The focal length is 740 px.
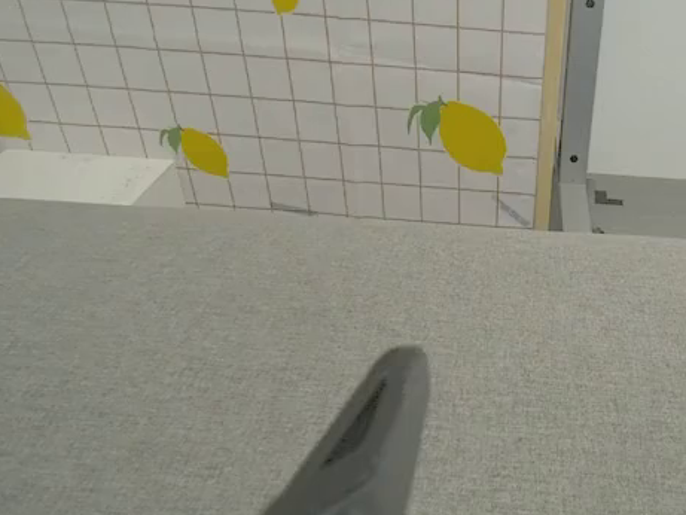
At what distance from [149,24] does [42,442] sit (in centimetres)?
72.8

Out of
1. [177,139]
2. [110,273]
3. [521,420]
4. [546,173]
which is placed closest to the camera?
[521,420]

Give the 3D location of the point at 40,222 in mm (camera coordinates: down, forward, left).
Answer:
(-18, 458, 158)

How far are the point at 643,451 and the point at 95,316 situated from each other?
0.248 m

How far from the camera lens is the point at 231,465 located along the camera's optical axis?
281 millimetres

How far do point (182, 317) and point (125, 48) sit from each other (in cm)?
68.3

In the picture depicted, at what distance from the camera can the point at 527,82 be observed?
2.794 ft

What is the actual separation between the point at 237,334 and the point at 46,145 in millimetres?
810

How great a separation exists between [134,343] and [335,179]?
26.07 inches

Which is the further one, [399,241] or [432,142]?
[432,142]

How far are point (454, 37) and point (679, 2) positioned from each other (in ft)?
1.070

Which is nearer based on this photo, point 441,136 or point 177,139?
point 441,136

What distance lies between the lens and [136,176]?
1.005 metres

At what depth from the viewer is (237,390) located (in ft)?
1.034

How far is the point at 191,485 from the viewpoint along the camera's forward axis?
0.275m

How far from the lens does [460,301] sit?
35.9 centimetres

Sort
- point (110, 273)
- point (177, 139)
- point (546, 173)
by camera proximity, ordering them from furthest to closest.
point (177, 139) → point (546, 173) → point (110, 273)

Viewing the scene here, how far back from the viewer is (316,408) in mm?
301

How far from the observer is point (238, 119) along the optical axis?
98.1cm

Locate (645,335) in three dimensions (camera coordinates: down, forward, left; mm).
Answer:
(37, 325, -140)

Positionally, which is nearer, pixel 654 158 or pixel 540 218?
pixel 540 218

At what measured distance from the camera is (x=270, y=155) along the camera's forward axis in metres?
0.996

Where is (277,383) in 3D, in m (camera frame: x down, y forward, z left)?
(0.052, 0.316, 0.025)
